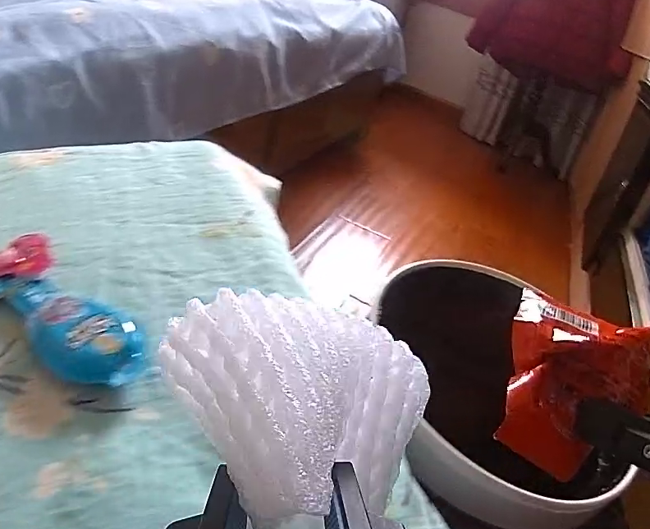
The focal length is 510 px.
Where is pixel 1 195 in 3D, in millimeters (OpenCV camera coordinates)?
(-206, -53, 279)

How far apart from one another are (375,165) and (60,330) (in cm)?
158.3

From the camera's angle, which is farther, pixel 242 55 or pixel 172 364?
pixel 242 55

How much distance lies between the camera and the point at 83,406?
6.93 inches

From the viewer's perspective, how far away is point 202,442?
0.583 feet

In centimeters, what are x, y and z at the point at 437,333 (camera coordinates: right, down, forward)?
(8.5, 5.0, 37.2)

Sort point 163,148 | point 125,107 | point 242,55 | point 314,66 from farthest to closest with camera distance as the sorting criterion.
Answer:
point 314,66 > point 242,55 > point 125,107 > point 163,148

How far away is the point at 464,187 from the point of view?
1775 millimetres

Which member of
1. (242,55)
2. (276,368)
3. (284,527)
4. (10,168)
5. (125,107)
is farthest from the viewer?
(242,55)

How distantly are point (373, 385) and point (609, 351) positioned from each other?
0.110 metres

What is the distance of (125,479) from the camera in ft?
0.514

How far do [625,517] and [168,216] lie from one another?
1.096 ft

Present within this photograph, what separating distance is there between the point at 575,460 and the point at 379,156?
167.1 centimetres

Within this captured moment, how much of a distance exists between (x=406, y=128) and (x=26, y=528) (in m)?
2.161

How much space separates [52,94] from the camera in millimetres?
519

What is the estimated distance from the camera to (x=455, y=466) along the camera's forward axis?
8.54 inches

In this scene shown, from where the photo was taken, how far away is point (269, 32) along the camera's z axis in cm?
94.3

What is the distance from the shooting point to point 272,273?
270 mm

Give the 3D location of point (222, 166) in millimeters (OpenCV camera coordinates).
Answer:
(-73, -72, 358)

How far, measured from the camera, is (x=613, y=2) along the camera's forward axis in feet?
5.098

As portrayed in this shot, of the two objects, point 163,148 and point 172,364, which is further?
point 163,148

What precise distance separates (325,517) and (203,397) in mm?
42
